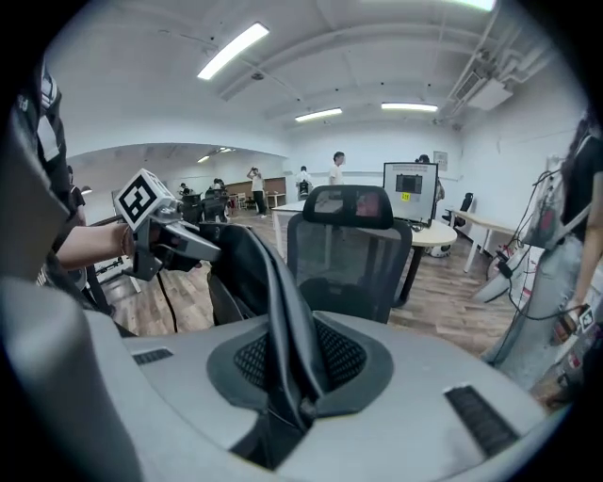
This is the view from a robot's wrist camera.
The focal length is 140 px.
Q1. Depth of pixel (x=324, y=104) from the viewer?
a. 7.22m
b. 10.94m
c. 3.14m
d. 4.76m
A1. c. 3.14m

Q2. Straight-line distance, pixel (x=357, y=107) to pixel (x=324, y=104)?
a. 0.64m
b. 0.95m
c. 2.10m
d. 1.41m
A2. b. 0.95m

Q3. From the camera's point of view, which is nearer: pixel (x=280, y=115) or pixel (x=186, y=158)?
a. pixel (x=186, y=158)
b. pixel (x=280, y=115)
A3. b. pixel (x=280, y=115)

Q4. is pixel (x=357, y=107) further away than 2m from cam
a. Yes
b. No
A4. a. Yes

